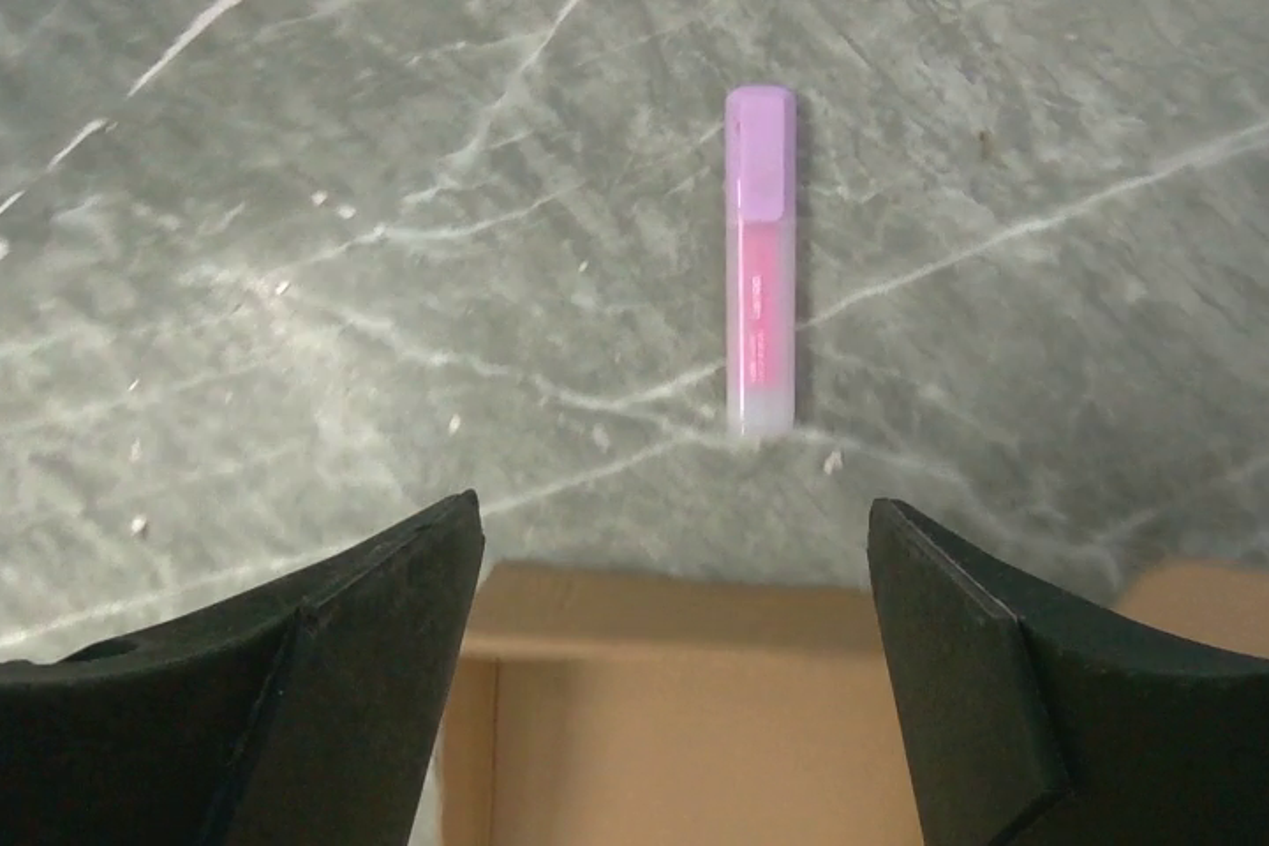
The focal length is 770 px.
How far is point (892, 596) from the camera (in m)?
0.128
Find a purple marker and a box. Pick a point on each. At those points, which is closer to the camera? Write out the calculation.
Purple marker: pixel (760, 104), depth ≈ 24.8 cm
Box: pixel (672, 718), depth ≈ 29.8 cm
Compare the depths: 24.8 < 29.8
Closer to the camera: purple marker
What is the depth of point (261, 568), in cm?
29.3
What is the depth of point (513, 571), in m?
0.282
